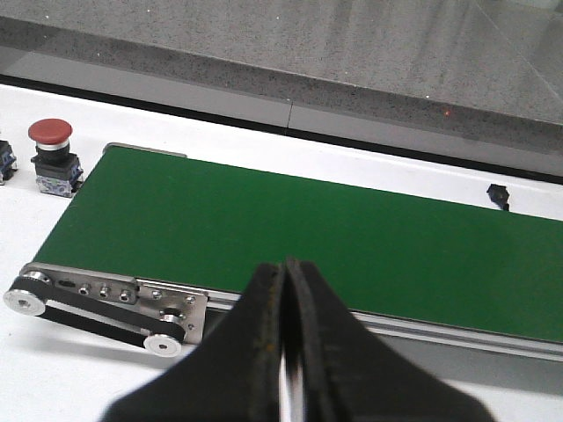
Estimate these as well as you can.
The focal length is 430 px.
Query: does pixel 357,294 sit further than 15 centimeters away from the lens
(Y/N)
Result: Y.
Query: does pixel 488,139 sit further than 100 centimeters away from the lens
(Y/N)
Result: N.
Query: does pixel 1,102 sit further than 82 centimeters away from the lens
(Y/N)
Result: N.
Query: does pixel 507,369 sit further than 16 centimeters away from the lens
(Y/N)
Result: Y.
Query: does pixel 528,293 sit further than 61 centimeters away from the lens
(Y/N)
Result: N.
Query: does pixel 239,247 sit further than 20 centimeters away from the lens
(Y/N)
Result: Y.
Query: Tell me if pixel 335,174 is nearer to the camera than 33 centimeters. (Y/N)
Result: N.
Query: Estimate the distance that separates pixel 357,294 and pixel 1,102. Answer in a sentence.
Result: The 3D distance between pixel 357,294 and pixel 1,102 comes to 52.1 centimeters.
